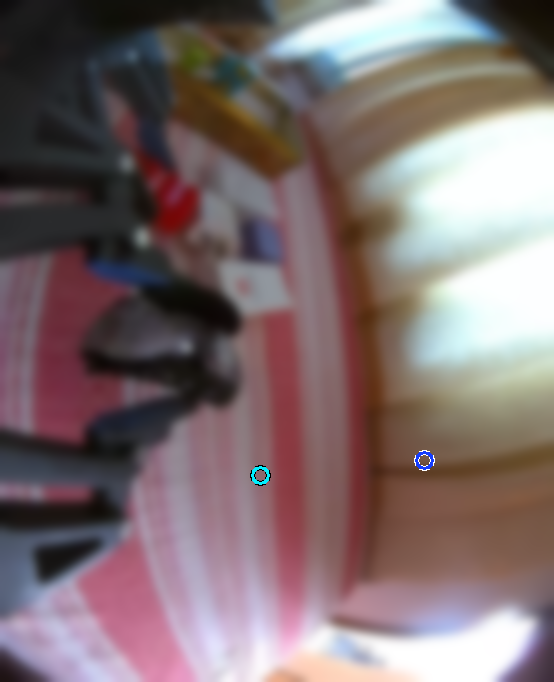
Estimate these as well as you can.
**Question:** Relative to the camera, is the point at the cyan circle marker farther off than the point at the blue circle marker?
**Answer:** No

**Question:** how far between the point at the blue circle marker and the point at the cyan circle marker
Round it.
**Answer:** The distance is about 27 cm.

